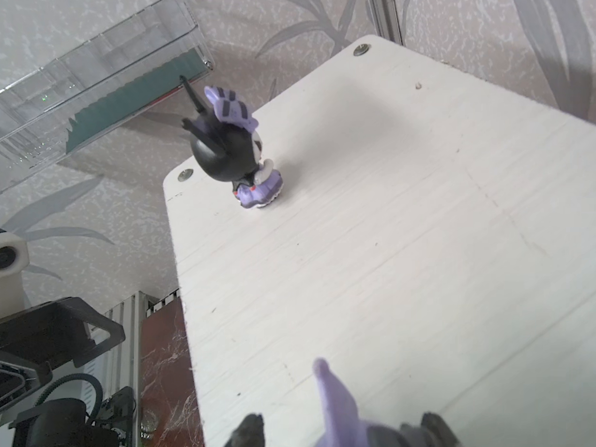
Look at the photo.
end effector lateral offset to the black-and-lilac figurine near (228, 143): 4.9 centimeters to the left
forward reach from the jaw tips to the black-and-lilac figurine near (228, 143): 9.4 centimeters
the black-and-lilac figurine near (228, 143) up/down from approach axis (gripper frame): 5.7 centimeters up
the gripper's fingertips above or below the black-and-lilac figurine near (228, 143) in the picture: below
